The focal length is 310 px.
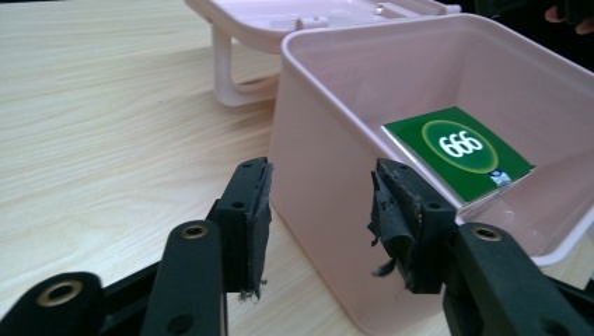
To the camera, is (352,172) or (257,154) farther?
(257,154)

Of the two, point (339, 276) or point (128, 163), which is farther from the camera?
point (128, 163)

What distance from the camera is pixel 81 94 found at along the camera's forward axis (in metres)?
0.287

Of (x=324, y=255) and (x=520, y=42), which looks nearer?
(x=324, y=255)

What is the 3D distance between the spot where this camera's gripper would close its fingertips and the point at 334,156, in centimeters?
4.2

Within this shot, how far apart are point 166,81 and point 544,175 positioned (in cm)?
37.1

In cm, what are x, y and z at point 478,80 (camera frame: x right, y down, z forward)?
(16.6, -8.0, 27.7)

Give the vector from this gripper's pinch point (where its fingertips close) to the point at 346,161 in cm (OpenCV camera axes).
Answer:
(1.4, -1.1, 3.2)

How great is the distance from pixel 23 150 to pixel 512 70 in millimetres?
401

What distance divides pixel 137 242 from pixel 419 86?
0.268 metres

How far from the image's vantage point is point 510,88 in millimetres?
260

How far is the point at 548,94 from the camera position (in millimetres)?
241

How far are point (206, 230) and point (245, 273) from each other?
17mm

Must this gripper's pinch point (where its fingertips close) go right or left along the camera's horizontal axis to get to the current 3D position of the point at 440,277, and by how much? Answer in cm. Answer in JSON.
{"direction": "right", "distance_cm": 2.7}

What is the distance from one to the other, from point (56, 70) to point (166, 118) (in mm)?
128

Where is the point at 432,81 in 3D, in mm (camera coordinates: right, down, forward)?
(127, -81, 285)

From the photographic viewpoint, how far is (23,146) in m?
0.237

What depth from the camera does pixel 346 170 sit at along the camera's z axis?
0.484 feet

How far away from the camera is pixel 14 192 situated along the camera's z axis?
0.693 ft

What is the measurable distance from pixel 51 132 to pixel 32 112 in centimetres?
3.1

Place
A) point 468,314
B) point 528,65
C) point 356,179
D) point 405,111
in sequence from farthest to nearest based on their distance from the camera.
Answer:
point 405,111, point 528,65, point 356,179, point 468,314

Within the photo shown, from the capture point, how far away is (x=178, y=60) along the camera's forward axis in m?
0.354

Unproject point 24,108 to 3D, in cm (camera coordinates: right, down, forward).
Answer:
(-23.7, -5.2, 26.2)

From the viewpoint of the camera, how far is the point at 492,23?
258 millimetres

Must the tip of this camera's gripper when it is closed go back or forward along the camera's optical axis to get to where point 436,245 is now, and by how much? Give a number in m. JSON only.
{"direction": "back", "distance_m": 0.037}

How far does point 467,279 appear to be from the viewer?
2.53 inches

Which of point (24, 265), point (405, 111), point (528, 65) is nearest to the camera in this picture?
point (24, 265)
